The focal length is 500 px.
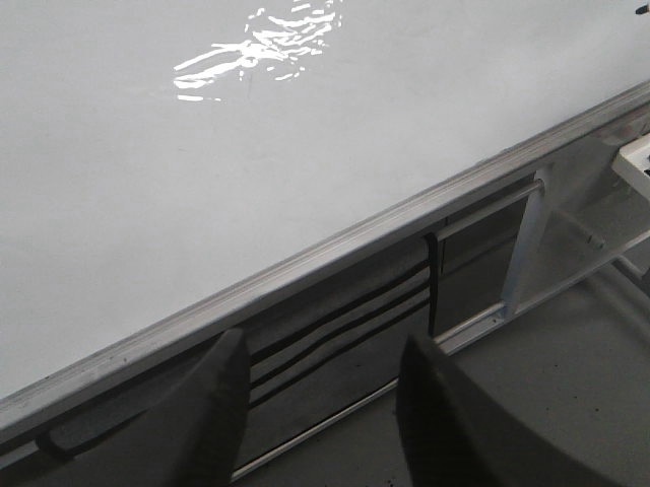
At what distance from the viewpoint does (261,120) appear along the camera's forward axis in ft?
1.107

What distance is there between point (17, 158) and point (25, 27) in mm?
75

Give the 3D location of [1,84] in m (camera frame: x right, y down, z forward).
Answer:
(-0.186, -0.079, 0.289)

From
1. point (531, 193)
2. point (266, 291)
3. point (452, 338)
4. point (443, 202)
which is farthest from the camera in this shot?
point (452, 338)

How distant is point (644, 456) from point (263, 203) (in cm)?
104.5

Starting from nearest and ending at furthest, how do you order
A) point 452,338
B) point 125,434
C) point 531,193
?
point 125,434
point 531,193
point 452,338

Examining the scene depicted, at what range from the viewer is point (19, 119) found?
296mm

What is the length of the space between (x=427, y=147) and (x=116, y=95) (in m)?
0.219

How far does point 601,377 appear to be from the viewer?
1104mm

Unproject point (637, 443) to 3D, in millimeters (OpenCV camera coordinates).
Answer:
(624, 443, 1009)

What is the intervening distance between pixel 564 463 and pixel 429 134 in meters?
0.331

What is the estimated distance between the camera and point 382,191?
38.0cm

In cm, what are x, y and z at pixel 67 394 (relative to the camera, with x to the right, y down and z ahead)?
(-17.1, 11.3, 33.4)

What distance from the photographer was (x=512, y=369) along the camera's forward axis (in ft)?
3.728

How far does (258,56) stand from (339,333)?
0.307 metres

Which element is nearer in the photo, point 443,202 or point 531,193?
point 443,202

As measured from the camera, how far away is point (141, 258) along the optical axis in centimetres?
33.4

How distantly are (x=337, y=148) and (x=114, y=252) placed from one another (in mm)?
166

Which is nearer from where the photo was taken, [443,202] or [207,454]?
[207,454]

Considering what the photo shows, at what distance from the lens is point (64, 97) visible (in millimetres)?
300

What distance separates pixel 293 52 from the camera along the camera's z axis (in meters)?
0.334

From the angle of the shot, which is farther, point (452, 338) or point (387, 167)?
point (452, 338)

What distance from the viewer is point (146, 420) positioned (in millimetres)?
73
